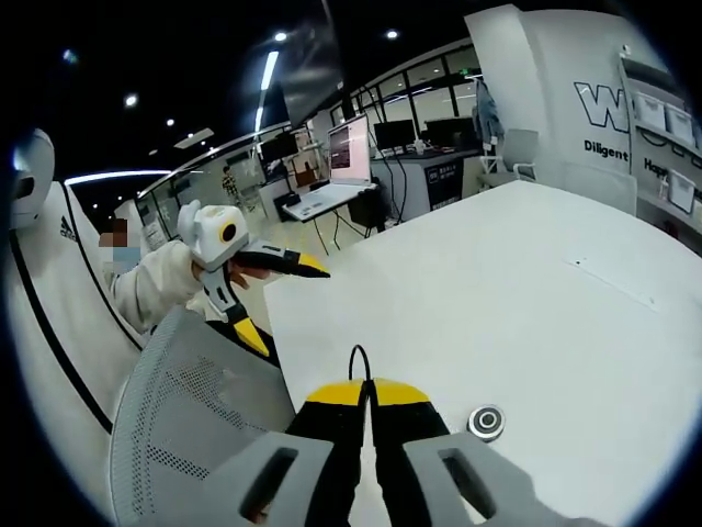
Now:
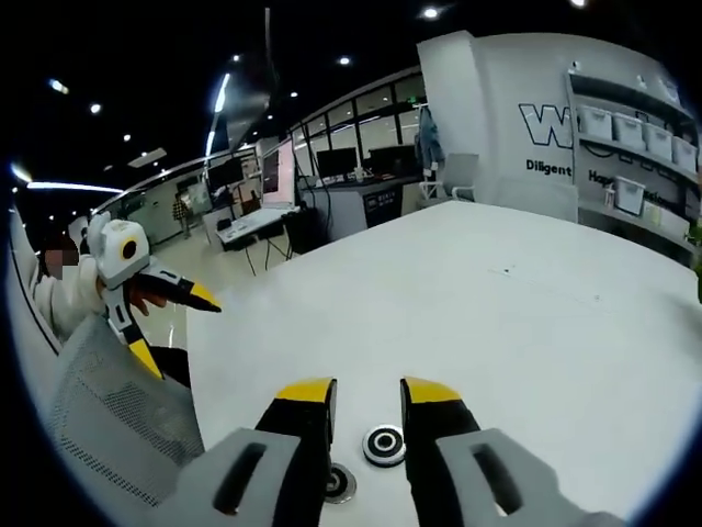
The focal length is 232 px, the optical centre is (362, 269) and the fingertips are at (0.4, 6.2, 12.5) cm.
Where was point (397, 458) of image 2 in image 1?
[495, 434]
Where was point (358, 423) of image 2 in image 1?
[462, 402]
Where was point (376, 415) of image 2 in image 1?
[477, 395]
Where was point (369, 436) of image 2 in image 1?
[474, 414]
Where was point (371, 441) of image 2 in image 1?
[476, 419]
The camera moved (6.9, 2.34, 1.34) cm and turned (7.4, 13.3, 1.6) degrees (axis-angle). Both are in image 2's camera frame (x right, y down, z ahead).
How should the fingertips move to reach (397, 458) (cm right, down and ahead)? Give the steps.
In image 1: (495, 434)
Lens distortion: too large to triangulate
Estimated depth ≈ 15.1 cm
Right of the camera ≈ 3.0 cm
Down from the camera ≈ 16.4 cm
Offset = (right, down, depth) − fingertips = (3.0, 16.4, 15.1) − (0.4, 6.2, 12.5) = (2.6, 10.2, 2.6) cm
Would the fingertips close on that exact spot? no
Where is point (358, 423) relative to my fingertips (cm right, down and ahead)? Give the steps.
In image 1: (462, 402)
Lens distortion: too large to triangulate
Estimated depth ≈ 20.4 cm
Right of the camera ≈ -0.5 cm
Down from the camera ≈ 16.0 cm
Offset = (right, down, depth) − fingertips = (-0.5, 16.0, 20.4) − (0.4, 6.2, 12.5) = (-0.9, 9.8, 7.9) cm
Would the fingertips close on that exact spot? no
